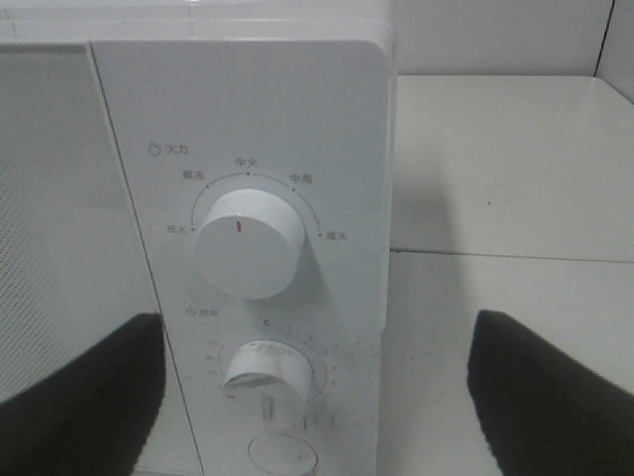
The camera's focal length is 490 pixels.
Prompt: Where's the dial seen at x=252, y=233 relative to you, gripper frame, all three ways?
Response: Left by 2.1 cm; up by 1.0 cm; forward by 5.0 cm.

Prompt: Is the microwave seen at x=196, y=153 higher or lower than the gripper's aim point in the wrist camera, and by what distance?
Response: Up by 3.3 cm.

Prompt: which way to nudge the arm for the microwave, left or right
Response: Left.

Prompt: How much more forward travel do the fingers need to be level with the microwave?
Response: Around 6.6 cm.

